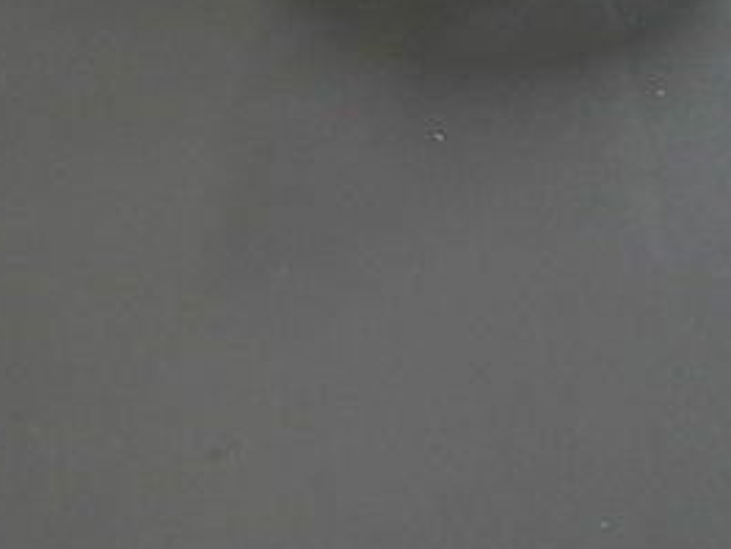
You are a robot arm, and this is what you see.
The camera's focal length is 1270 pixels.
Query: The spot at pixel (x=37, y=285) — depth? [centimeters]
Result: 35 cm
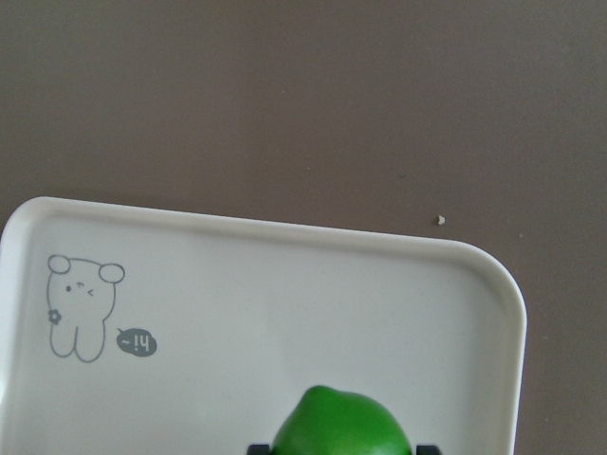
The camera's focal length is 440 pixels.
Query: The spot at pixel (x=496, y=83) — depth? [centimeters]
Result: 21 cm
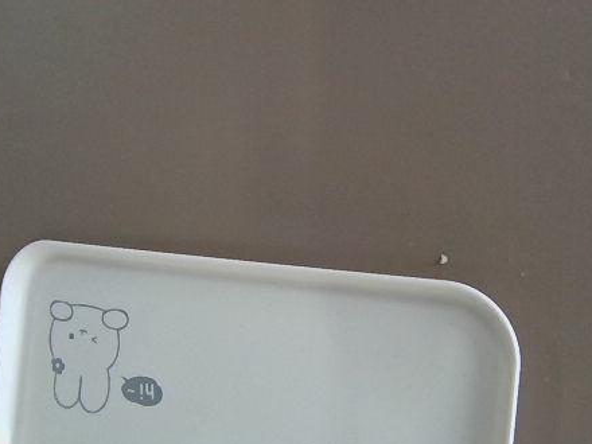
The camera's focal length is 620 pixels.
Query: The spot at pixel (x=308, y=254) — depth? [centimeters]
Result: 32 cm
